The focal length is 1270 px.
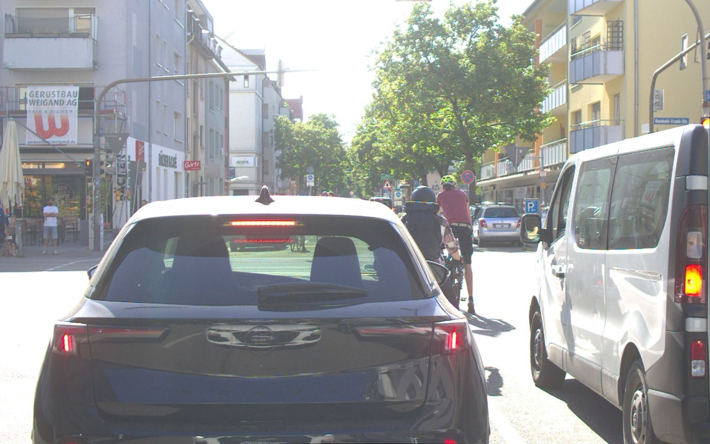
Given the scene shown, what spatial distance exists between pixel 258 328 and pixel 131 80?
36350mm

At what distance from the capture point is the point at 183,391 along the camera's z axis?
455 cm

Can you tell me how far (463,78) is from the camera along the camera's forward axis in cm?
5362

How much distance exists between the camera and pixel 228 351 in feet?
14.7

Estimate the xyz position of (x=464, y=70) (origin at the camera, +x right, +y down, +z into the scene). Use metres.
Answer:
(4.70, -6.10, 53.15)

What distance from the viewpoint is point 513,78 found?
53.0 m

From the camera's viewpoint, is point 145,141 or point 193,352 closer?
point 193,352

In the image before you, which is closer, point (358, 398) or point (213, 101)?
point (358, 398)

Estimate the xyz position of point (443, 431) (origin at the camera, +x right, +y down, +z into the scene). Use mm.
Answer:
(330, 770, 4580)

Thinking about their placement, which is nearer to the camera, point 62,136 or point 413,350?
point 413,350

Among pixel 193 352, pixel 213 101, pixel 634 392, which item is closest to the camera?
pixel 193 352

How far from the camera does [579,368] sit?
9.18m

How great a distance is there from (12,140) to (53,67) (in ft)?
10.8

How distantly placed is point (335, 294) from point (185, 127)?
55.1m

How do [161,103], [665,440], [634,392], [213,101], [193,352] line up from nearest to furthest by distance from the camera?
[193,352]
[665,440]
[634,392]
[161,103]
[213,101]

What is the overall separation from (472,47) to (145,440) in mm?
56056

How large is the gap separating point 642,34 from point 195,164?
24514 mm

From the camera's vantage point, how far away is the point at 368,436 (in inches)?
180

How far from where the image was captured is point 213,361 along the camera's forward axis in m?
4.51

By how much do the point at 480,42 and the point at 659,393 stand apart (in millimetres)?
51291

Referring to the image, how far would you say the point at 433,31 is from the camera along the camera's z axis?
181ft

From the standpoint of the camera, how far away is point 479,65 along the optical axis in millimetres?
52041

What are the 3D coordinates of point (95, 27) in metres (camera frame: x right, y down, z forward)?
(-10.58, -7.75, 52.20)
